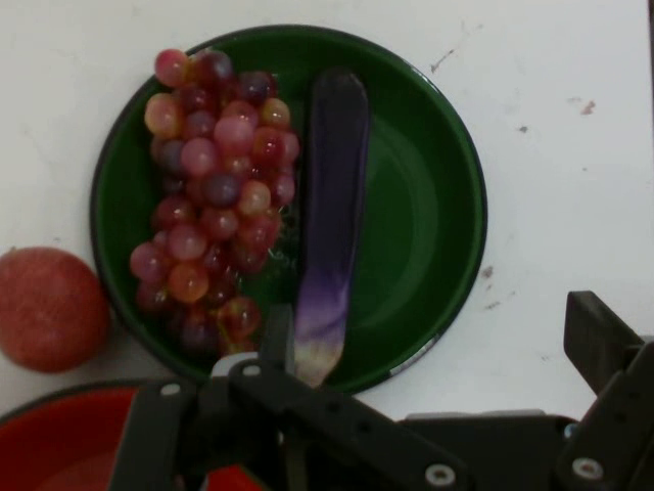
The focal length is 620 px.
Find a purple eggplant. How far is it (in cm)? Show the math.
Location: (331, 205)
Edge pixels: (301, 225), (359, 230)
Span in pixels = sqrt((359 - 301)^2 + (230 - 225)^2) = 58 px
Physical span ≈ 3.1 cm
Distance = focal length * physical span / span in pixels = 620 * 3.1 / 58 = 33.1 cm
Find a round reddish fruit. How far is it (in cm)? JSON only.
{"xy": [45, 306], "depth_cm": 30.1}
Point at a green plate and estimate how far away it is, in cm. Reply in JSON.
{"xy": [429, 205], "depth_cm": 37.4}
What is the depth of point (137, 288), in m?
0.326
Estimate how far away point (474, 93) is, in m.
0.398
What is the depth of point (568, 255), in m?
0.380
